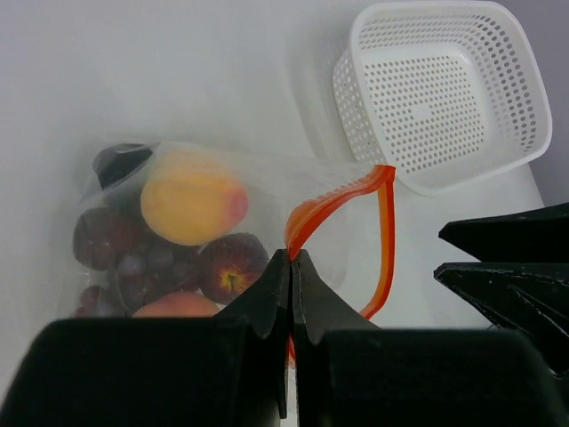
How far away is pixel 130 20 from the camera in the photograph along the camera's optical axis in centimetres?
36.7

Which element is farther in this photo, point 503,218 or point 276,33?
point 276,33

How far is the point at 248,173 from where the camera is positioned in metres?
0.390

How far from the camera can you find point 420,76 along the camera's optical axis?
0.536 m

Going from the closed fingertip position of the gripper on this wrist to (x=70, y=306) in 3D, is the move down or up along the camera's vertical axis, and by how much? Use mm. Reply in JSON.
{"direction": "down", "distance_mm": 64}

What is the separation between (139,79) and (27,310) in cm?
24.4

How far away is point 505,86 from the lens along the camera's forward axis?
56.7cm

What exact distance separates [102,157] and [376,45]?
384mm

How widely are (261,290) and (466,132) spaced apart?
57.6 centimetres

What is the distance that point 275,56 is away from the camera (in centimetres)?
43.6

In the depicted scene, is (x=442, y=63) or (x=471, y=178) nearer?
(x=471, y=178)

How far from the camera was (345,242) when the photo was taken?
16.74 inches

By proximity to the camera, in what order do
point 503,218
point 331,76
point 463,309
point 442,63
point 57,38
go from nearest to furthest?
point 503,218 < point 57,38 < point 331,76 < point 463,309 < point 442,63

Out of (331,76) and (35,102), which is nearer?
(35,102)

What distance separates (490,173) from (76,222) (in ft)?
1.581

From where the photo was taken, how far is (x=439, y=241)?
51.2cm

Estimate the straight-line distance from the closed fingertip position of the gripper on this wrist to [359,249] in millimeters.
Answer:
310

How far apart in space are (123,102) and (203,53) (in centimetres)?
10.9

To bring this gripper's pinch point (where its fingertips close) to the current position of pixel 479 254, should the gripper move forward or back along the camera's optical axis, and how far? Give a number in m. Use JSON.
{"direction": "forward", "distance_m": 0.080}

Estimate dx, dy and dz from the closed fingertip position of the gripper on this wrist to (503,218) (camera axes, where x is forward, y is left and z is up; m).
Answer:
(0.065, -0.133, 0.016)

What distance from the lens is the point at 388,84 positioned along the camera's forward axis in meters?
0.506

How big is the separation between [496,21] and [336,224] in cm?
41.9

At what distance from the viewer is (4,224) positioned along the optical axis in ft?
0.978

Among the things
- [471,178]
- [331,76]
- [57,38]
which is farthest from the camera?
[331,76]

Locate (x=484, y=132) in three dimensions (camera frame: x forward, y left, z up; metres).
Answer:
(0.586, -0.334, 0.140)

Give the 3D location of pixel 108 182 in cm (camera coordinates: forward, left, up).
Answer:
(32.8, 17.2, 3.0)

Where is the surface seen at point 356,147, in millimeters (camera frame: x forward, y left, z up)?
(437, -85, 84)
